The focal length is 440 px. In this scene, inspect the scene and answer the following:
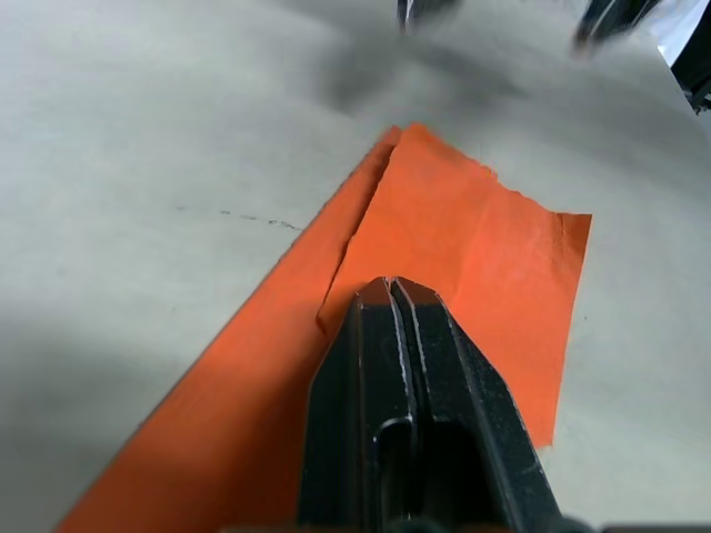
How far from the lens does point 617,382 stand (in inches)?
4.07

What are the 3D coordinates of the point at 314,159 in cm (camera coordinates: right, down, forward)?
(-1.1, -2.9, 12.1)

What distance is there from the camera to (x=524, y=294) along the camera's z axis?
114 mm

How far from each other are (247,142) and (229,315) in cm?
5.2

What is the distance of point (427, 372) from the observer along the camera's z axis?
0.064 metres

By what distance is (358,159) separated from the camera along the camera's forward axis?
12.5 centimetres

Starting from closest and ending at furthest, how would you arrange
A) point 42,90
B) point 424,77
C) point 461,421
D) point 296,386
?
point 461,421 → point 296,386 → point 42,90 → point 424,77

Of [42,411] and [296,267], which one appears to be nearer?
[42,411]

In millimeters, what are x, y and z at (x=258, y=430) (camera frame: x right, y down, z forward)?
(-17, 29, 77)

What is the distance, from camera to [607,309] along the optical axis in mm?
117

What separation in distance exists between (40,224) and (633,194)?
172 millimetres

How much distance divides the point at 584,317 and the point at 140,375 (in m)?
0.105

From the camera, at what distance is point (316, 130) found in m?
0.127

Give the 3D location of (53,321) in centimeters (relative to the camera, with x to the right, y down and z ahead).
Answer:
(-5.6, 1.1, 8.1)

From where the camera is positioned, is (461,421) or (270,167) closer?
(461,421)

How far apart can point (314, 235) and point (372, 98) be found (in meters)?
0.063

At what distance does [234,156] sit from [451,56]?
115 millimetres

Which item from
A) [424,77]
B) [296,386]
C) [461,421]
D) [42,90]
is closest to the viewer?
[461,421]

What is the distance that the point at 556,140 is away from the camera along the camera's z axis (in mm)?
160

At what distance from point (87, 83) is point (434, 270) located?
0.107m

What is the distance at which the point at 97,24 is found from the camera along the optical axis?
13.3cm

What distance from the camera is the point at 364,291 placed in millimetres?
92
